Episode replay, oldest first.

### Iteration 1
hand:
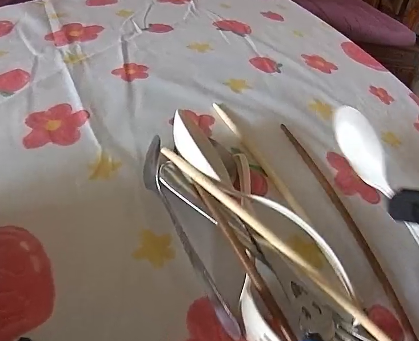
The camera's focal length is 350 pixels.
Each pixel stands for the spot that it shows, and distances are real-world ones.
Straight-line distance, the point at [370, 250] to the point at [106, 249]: 174 millimeters.
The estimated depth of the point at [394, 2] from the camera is 1066 millimeters.
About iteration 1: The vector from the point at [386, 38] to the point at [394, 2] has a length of 331 millimeters.

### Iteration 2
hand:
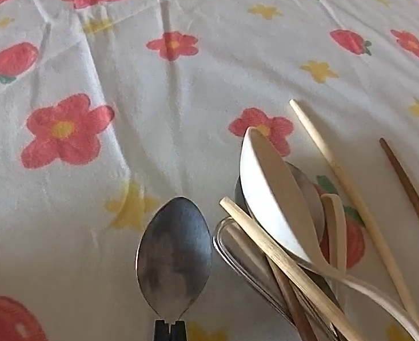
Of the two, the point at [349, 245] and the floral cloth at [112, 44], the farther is the floral cloth at [112, 44].
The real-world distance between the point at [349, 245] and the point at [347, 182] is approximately 35 millimeters.

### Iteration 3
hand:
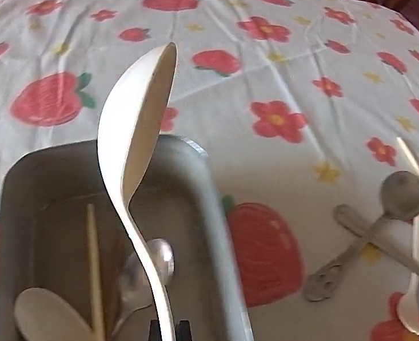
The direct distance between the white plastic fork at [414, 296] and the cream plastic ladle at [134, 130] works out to 245 millimeters.
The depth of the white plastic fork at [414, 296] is 229 millimeters.
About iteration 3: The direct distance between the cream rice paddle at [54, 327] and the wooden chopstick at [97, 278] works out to 41 millimeters.
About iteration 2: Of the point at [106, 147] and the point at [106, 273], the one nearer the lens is the point at [106, 273].
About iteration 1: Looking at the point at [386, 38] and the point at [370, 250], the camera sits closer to the point at [370, 250].
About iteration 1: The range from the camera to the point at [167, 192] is 227 millimeters.
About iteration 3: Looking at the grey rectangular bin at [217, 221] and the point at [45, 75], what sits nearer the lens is the grey rectangular bin at [217, 221].
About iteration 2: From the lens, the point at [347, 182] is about 176 millimeters away.
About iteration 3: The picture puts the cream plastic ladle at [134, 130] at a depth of 104 millimeters.
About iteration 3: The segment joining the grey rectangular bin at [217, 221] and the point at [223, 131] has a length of 126 millimeters.
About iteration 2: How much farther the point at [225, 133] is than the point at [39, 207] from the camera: 32 millimeters.
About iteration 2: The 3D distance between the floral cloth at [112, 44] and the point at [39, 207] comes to 135 millimeters.
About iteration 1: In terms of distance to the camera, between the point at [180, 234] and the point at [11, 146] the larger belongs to the point at [11, 146].
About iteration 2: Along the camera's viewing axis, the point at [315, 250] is 129 millimeters out.
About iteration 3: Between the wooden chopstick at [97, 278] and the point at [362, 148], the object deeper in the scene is the point at [362, 148].
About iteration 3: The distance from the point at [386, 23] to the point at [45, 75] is 572 millimeters.
